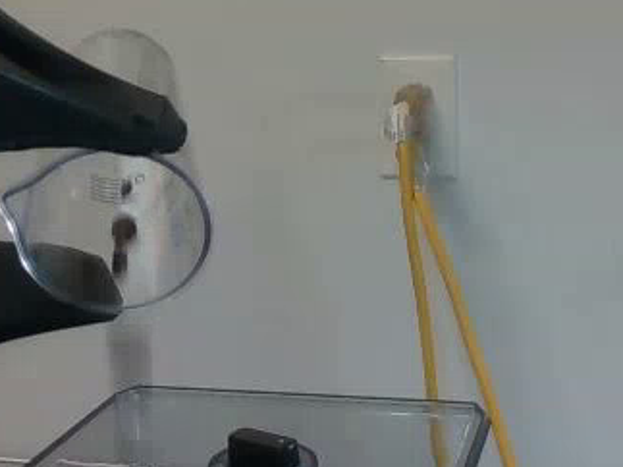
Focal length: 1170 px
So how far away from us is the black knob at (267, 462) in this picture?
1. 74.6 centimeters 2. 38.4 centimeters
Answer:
2. 38.4 centimeters
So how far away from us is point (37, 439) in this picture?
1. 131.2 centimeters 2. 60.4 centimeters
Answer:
1. 131.2 centimeters
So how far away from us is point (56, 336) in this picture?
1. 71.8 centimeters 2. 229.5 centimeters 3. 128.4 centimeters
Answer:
3. 128.4 centimeters
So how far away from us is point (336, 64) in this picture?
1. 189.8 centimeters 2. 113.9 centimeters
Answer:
2. 113.9 centimeters
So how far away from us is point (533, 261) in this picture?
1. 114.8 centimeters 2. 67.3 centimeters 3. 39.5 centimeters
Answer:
1. 114.8 centimeters
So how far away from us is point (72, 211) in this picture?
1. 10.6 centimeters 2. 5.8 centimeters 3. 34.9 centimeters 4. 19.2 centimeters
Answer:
3. 34.9 centimeters
